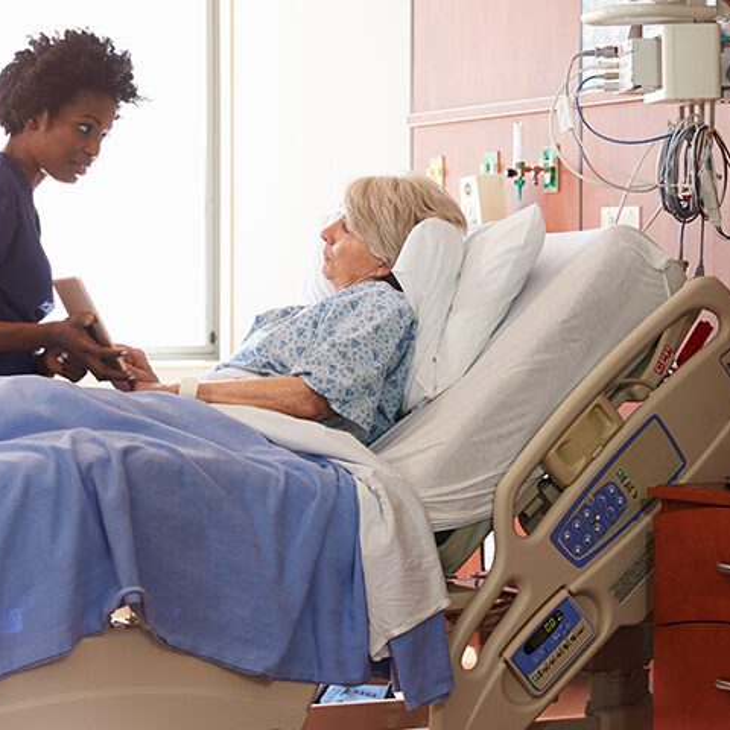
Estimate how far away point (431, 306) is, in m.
2.844
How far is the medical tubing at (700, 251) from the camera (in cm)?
345.9
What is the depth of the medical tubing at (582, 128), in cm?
371.8
